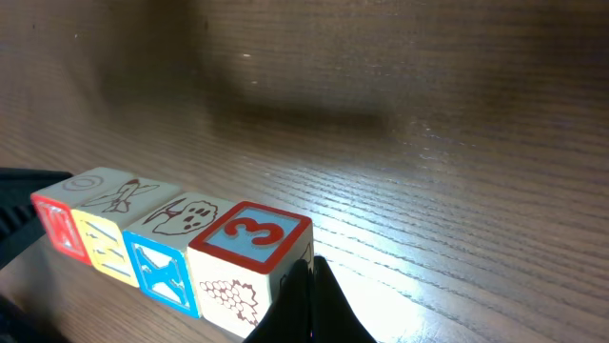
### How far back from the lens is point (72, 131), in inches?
10.9 in.

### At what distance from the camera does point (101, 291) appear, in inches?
11.7 in.

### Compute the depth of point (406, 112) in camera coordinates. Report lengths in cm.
15.9 cm.

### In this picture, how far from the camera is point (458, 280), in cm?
16.1 cm.

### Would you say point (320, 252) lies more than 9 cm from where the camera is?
Yes.

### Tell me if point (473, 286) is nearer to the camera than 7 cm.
No.

